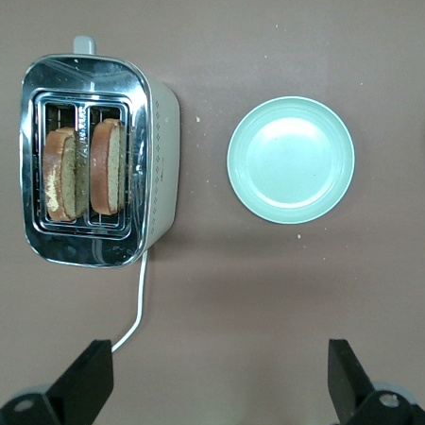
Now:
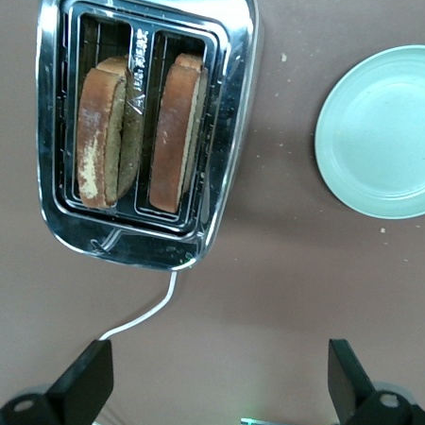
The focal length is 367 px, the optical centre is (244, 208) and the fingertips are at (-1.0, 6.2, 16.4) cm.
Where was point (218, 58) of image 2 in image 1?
[129, 117]
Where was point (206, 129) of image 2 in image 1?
[129, 162]
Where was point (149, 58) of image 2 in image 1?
[88, 122]
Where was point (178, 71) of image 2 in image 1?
[101, 124]
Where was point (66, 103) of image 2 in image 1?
[39, 158]
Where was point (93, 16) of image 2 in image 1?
[53, 104]
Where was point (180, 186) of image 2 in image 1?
[110, 195]
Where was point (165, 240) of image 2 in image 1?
[111, 241]
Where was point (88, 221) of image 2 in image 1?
[57, 236]
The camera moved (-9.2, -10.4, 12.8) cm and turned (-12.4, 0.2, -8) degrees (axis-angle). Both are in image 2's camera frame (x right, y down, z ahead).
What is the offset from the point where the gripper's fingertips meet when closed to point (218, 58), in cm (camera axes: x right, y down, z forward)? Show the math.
Same point in image 1: (129, 117)
Lens distortion: small
Corrected for the turn = (129, 117) rotated by (12.4, -0.2, 8) degrees = (138, 9)
Disparity in x = 138 - 218 = -80 px
Pixels from centre = 138 - 244 = -106 px
Depth = (focal length · move right - pixels from centre · move ahead) / disparity = (367 · (-9.2) - (-106) · 12.8) / (-80) = (-3376.4 - (-1356.8)) / (-80) = -2019.6 / (-80) = 25.2 cm
Right of the camera = (x - centre x) · depth / focal length = (218 - 244) · 25.2 / 367 = -1.8 cm
Down from the camera = (y - centre y) · depth / focal length = (58 - 208) · 25.2 / 367 = -10.3 cm
Offset = (right, down, depth) - fingertips = (-1.8, -10.3, 25.2) - (-1.0, 6.2, 16.4) = (-0.8, -16.5, 8.8) cm
Between the fingers? no
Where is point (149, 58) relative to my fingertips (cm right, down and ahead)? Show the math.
Same point in image 1: (88, 122)
Lens distortion: small
Corrected for the turn = (88, 122) rotated by (12.4, -0.2, 8) degrees = (93, 9)
Disparity in x = 93 - 149 = -56 px
Pixels from centre = 93 - 244 = -151 px
Depth = (focal length · move right - pixels from centre · move ahead) / disparity = (367 · (-9.2) - (-151) · 12.8) / (-56) = (-3376.4 - (-1932.8)) / (-56) = -1443.6 / (-56) = 25.8 cm
Right of the camera = (x - centre x) · depth / focal length = (149 - 244) · 25.8 / 367 = -6.7 cm
Down from the camera = (y - centre y) · depth / focal length = (58 - 208) · 25.8 / 367 = -10.5 cm
Offset = (right, down, depth) - fingertips = (-6.7, -10.5, 25.8) - (-1.0, 6.2, 16.4) = (-5.7, -16.7, 9.4) cm
Between the fingers? no
